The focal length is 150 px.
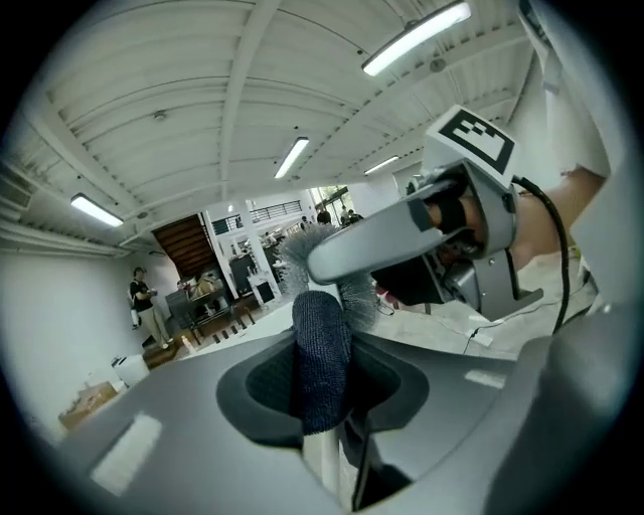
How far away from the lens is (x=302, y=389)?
69 mm

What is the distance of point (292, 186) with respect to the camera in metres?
3.92

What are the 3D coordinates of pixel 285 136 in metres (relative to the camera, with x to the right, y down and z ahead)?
(-0.603, -1.972, 2.061)

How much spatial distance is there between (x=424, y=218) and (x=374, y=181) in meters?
5.73

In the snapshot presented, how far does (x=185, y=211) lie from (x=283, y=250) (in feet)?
12.87

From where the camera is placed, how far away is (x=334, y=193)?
17.850 ft

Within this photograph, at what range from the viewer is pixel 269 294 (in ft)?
11.16

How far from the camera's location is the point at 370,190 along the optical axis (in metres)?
5.07

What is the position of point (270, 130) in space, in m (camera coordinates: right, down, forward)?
(-0.764, -1.864, 1.785)

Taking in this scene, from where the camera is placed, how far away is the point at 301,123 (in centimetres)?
183.7

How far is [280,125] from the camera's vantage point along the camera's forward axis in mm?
1743

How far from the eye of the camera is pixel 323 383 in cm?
7.0

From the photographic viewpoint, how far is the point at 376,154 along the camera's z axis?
371.8cm

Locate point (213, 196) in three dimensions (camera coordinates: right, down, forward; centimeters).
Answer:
(-244.1, -135.8, 286.7)
